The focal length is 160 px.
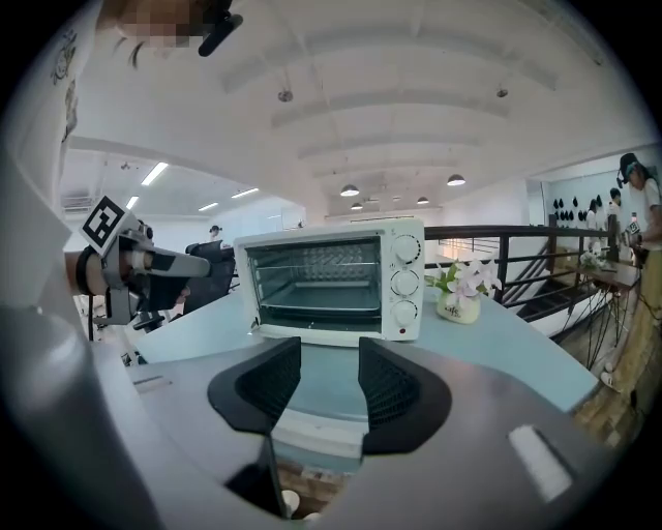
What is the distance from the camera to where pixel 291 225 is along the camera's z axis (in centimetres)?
520.7

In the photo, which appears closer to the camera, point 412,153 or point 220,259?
point 220,259

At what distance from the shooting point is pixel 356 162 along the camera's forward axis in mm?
4070

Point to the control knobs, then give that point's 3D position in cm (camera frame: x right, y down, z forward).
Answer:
[407, 278], at (13.8, 3.0, 26.4)

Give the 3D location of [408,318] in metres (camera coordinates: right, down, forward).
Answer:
(0.151, 0.109, 0.276)

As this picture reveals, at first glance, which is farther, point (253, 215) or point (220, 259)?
point (253, 215)

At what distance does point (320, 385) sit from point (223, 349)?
0.27 m

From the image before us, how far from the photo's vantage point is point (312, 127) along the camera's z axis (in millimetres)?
2778

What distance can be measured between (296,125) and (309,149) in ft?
2.79

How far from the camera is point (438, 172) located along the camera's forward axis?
13.677ft

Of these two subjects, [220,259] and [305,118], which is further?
[305,118]

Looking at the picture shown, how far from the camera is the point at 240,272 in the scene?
35.9 centimetres

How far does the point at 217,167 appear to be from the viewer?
1.82 m

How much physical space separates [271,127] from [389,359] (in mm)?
4136

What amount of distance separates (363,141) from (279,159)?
2.12 metres

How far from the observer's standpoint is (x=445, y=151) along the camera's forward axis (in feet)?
10.56

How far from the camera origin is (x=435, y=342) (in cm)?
29.3

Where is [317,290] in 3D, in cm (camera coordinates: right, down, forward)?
(-4.6, 9.4, 51.7)
